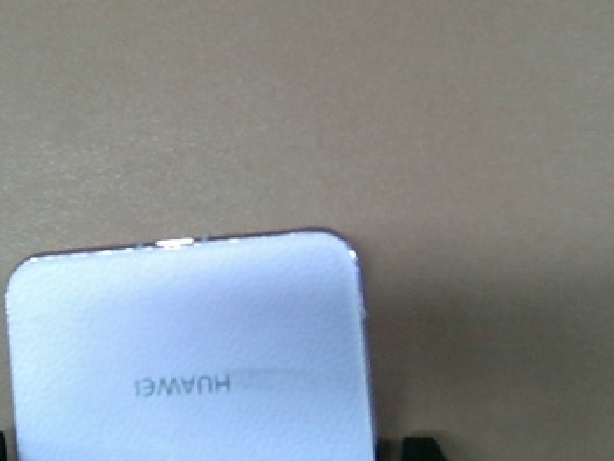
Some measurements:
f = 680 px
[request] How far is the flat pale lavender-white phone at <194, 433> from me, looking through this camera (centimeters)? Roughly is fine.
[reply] 14
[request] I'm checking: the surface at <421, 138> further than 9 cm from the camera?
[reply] yes
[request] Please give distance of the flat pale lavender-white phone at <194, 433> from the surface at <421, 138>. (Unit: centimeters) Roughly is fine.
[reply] 8
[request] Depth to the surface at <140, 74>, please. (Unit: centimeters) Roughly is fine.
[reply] 16
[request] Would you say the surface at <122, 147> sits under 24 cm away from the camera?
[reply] yes
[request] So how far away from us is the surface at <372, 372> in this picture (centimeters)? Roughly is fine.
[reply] 16
